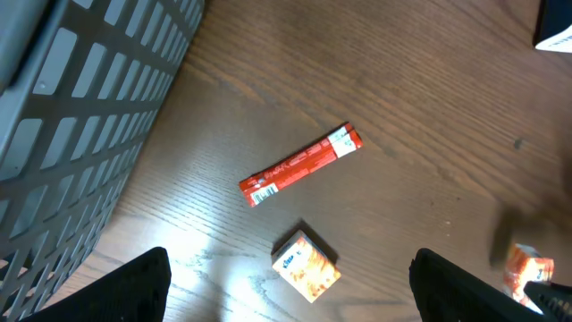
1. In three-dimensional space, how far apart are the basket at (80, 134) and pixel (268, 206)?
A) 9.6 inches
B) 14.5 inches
A) 9.6 inches
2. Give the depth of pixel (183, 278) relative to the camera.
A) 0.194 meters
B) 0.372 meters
B) 0.372 meters
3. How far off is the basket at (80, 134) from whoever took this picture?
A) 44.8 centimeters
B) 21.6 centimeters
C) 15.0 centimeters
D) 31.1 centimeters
C) 15.0 centimeters
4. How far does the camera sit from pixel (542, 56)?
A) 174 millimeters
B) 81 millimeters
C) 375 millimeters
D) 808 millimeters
C) 375 millimeters
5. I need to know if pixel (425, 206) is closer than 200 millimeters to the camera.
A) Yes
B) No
B) No
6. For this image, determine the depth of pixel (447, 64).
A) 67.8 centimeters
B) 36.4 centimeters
B) 36.4 centimeters
